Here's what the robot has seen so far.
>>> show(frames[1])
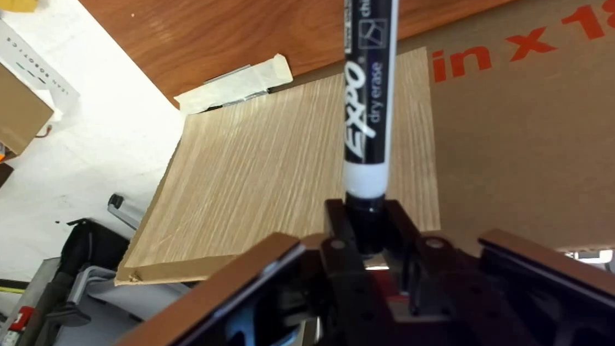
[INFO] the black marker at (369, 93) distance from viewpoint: 14 cm
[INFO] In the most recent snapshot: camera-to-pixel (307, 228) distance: 23 cm
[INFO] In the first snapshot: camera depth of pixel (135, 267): 27 cm
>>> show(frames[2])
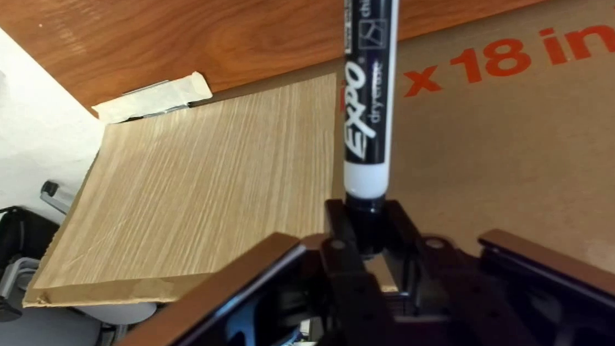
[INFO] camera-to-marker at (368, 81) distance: 14 cm
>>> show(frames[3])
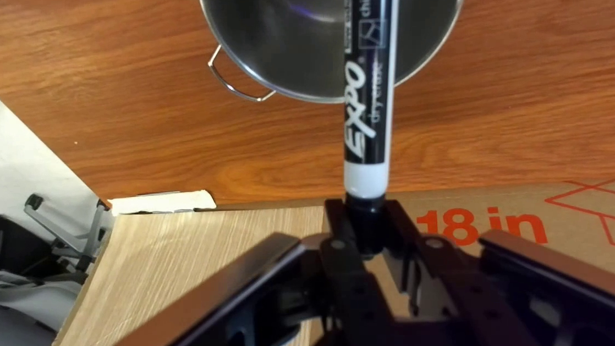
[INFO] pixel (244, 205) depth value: 37 cm
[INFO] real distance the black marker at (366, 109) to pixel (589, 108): 18 cm
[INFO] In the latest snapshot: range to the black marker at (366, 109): 14 cm
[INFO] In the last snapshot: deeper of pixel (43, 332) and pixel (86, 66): Pixel (43, 332)
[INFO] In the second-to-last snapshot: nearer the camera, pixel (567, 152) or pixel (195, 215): Pixel (567, 152)
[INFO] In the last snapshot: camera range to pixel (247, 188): 35 cm
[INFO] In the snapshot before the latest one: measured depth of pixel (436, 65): 26 cm
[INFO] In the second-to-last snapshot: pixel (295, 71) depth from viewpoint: 30 cm
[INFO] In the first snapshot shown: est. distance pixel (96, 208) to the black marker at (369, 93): 218 cm
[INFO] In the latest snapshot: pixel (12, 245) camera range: 190 cm
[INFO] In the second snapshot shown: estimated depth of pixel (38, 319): 151 cm
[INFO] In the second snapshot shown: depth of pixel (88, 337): 164 cm
